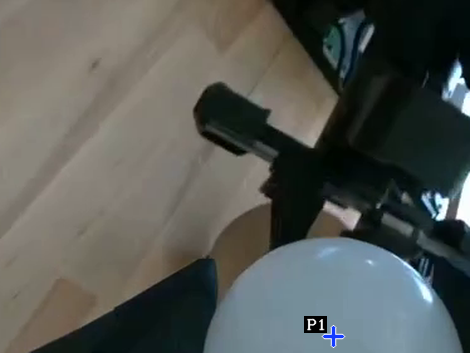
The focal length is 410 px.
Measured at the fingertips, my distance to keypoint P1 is 2.6 cm.
